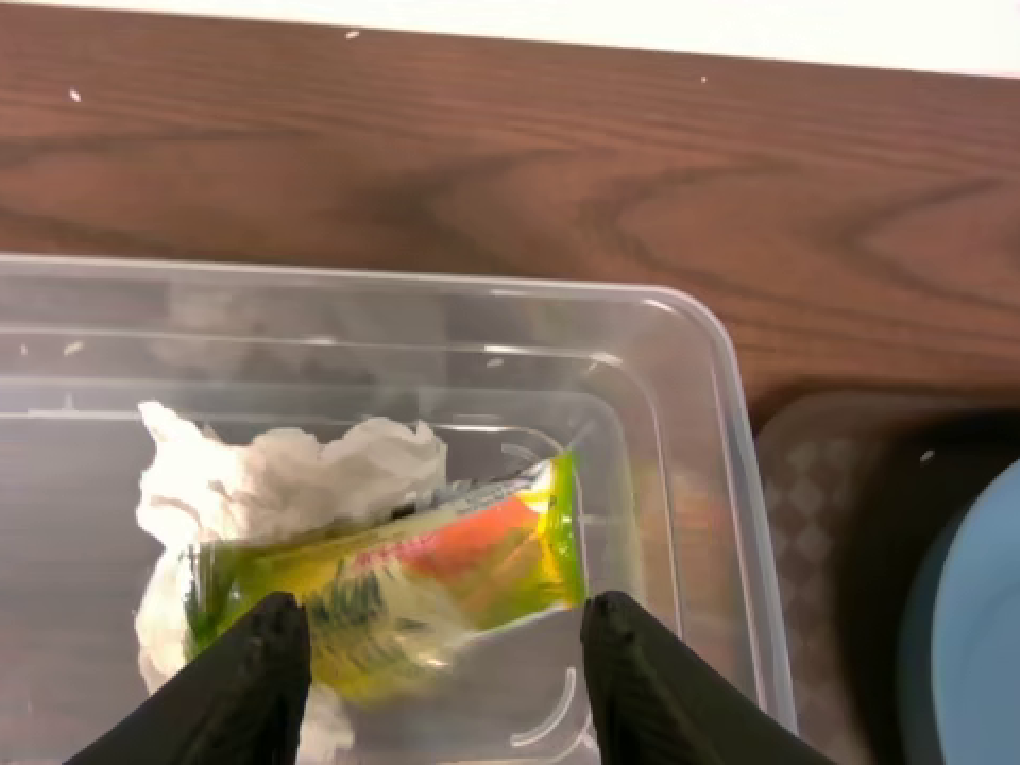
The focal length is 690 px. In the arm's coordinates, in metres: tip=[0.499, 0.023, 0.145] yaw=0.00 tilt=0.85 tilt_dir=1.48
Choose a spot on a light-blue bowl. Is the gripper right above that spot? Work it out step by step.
Light-blue bowl: pixel (1010, 625)
Spot straight below the gripper: (390, 649)
Error right in the image ≈ 0.232 m
Error up in the image ≈ 0.010 m
Image right, in the arm's axes = (cos(yaw), sin(yaw)) = (cos(0.00), sin(0.00)) = (1.000, 0.000)
Image up, in the arm's axes = (-sin(yaw), cos(yaw)) = (0.000, 1.000)
Move = error right × image right + error up × image up = 0.232 × (1.000, 0.000) + 0.010 × (0.000, 1.000) = (0.232, 0.010) m
New position = tip + move = (0.499, 0.023) + (0.232, 0.010) = (0.731, 0.033) m
Length of the move = √(0.232² + 0.010²) = 0.232 m
Lined up (within 0.02 m)? 0.232 ≥ 0.02, so no
